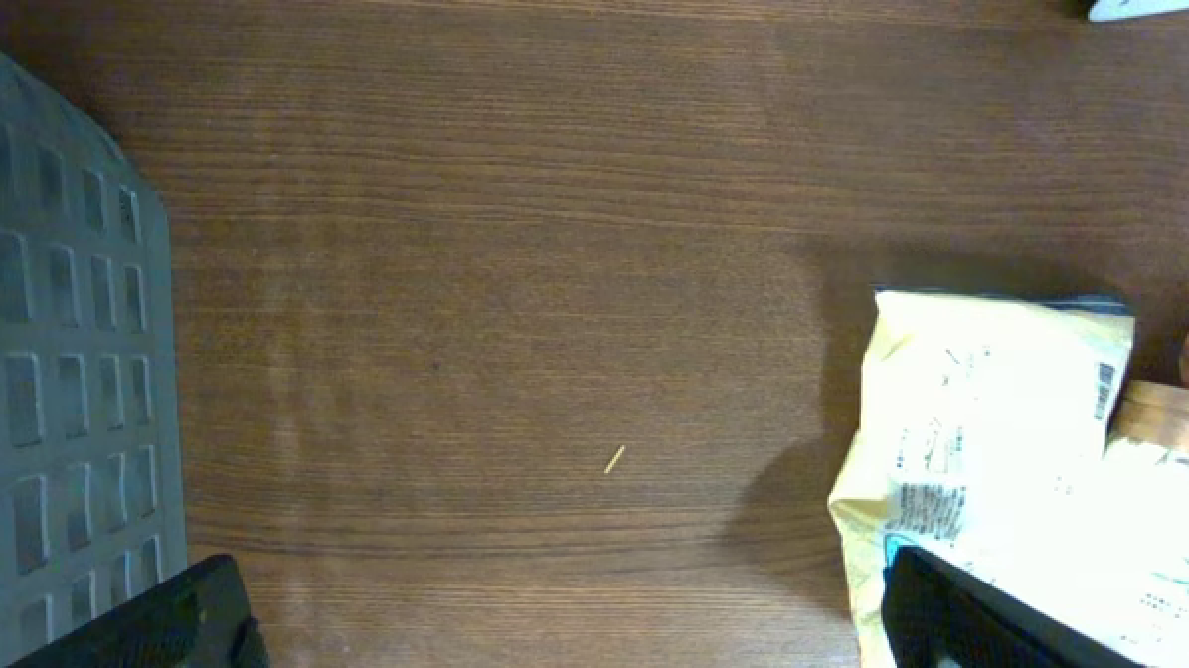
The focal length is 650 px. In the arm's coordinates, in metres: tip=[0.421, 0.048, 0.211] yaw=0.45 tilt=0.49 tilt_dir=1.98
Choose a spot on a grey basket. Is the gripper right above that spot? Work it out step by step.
Grey basket: at (58, 496)
Where the gripper would land: (557, 442)
Gap right in the image ≈ -0.158 m
Gap up in the image ≈ -0.008 m
Image right, in the arm's axes = (cos(yaw), sin(yaw)) = (cos(0.45), sin(0.45)) = (0.900, 0.435)
Image up, in the arm's axes = (-sin(yaw), cos(yaw)) = (-0.435, 0.900)
Move = gap right × image right + gap up × image up = -0.158 × (0.900, 0.435) + (-0.008) × (-0.435, 0.900) = (-0.139, -0.076) m
New position = tip + move = (0.421, 0.048) + (-0.139, -0.076) = (0.282, -0.028) m
Length of the move = √((-0.139)² + (-0.076)²) = 0.158 m
Lined up (within 0.02 m)? 0.158 ≥ 0.02, so no
